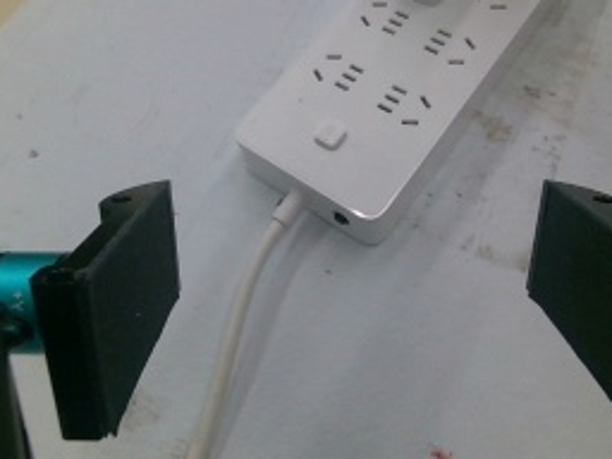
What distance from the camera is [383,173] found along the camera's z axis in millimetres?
232

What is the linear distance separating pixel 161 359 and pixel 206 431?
41 millimetres

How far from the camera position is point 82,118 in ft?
1.008

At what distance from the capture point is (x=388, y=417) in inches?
8.64

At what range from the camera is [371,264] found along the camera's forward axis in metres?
0.247

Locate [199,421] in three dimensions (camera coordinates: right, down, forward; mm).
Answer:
(-45, 82, 226)

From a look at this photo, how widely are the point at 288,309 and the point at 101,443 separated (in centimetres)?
10.0

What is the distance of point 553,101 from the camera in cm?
26.8

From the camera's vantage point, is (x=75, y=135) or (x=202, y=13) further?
(x=202, y=13)

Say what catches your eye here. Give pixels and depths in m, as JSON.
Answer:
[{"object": "strip", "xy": [412, 75], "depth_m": 0.252}]

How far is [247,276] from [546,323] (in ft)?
0.439

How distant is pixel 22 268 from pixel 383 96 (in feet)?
0.651

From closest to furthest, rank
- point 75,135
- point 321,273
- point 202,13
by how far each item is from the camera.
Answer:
point 321,273
point 75,135
point 202,13

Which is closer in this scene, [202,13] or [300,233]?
[300,233]

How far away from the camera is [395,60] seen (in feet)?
0.841

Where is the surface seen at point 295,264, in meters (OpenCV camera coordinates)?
(-0.005, 0.017, 0.252)

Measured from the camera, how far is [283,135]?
0.247m

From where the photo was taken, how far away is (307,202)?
0.820 feet
